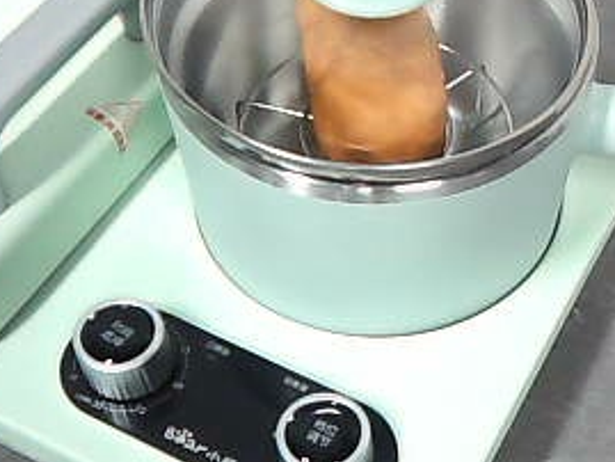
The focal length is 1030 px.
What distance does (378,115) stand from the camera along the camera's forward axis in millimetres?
361

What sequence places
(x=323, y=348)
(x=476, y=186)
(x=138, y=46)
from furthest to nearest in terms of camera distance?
(x=138, y=46), (x=323, y=348), (x=476, y=186)

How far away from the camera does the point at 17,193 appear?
0.40 m

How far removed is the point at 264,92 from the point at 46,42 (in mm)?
83

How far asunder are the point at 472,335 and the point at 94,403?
0.14 metres

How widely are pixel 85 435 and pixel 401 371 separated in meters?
0.12

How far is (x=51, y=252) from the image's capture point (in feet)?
1.34

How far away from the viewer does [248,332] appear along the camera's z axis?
396 mm

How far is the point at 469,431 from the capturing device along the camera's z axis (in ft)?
1.19

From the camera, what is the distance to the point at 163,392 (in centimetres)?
37.8

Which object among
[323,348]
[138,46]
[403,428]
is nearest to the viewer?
[403,428]

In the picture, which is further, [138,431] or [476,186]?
[138,431]

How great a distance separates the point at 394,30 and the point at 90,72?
0.14 meters

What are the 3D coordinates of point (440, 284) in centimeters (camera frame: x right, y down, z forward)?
(4.8, 1.9, 37.1)

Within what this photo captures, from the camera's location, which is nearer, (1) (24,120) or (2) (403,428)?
(2) (403,428)

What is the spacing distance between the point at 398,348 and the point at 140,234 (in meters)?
0.12

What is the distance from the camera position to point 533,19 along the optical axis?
0.39 metres

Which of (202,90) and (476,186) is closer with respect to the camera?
(476,186)

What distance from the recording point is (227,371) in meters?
0.38

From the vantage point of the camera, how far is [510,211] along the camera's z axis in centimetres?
35.5

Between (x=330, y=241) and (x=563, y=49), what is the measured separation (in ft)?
0.36

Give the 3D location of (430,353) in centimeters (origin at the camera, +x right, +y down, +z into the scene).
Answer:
(4.7, 4.6, 38.6)

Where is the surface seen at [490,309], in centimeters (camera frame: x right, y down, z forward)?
(7.1, 3.0, 39.7)
